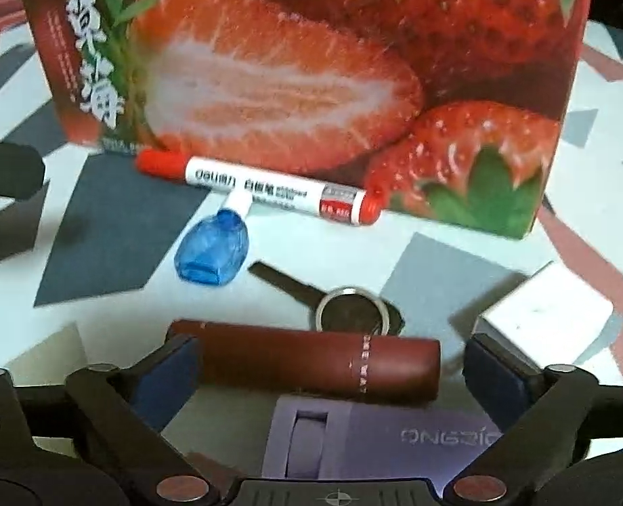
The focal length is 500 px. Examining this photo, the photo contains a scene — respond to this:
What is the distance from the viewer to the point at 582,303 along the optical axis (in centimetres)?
17.6

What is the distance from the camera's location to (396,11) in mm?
176

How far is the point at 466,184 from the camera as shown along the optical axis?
221mm

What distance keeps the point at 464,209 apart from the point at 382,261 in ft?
0.15

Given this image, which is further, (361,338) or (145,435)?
(361,338)

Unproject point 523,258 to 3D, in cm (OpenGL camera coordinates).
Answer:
(10.0, -0.3, -22.4)

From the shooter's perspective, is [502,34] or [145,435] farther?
[502,34]

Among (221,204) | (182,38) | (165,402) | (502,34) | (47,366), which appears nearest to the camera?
(165,402)

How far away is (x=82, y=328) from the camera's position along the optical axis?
21.3cm

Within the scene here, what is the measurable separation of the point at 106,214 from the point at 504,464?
25.1 cm

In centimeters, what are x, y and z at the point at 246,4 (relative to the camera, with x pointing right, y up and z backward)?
(-2.9, 10.6, -19.7)

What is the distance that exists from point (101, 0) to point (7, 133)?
7.22 inches

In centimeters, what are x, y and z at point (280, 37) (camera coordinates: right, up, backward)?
(-1.4, 9.2, -20.3)

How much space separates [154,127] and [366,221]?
133 mm

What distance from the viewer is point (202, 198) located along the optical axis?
0.27 metres

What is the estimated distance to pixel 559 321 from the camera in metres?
0.17

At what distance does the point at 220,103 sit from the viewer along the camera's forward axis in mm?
243

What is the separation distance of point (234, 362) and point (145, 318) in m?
0.06

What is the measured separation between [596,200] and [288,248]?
0.17m

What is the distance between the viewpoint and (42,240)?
25.4 cm

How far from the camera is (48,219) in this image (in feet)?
0.87

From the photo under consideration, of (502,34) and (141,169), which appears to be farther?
(141,169)

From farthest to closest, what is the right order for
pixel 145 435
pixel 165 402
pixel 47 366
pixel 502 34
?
pixel 47 366 > pixel 502 34 > pixel 165 402 > pixel 145 435
